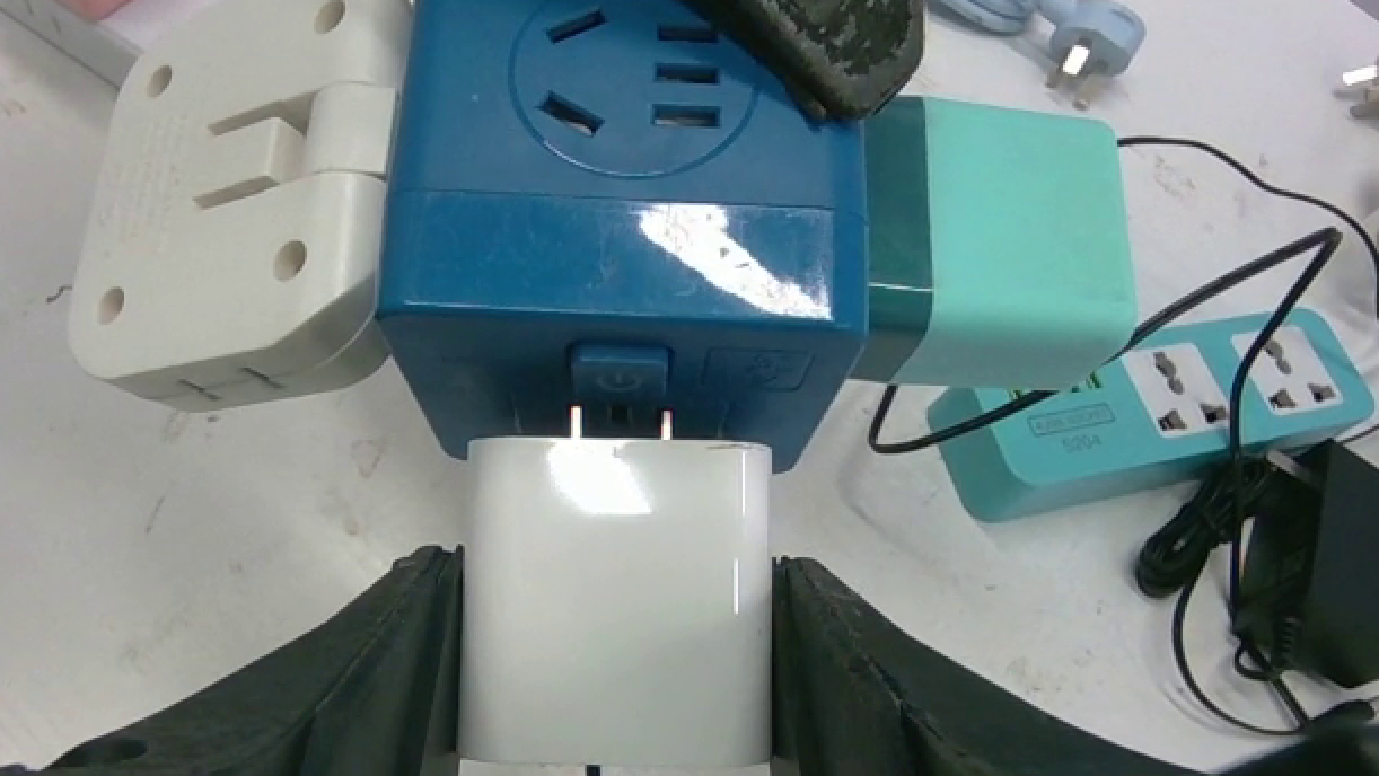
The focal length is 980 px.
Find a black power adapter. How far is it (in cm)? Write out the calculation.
Position in the image: (1334, 578)
Opposite edges: (1322, 678), (1359, 458)
Size in pixels = √((1359 − 1322)² + (678 − 458)²) = 223 px
Physical size ≈ 7.7 cm
Distance from the camera = focal length × physical size / size in pixels = 980 × 7.7 / 223 = 33.8 cm
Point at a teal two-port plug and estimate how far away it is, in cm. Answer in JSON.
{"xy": [1122, 436], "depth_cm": 32.4}
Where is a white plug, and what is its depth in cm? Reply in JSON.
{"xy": [231, 249], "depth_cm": 13.5}
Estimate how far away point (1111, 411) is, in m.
0.328
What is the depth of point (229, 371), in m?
0.134
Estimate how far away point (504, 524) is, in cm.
12.3
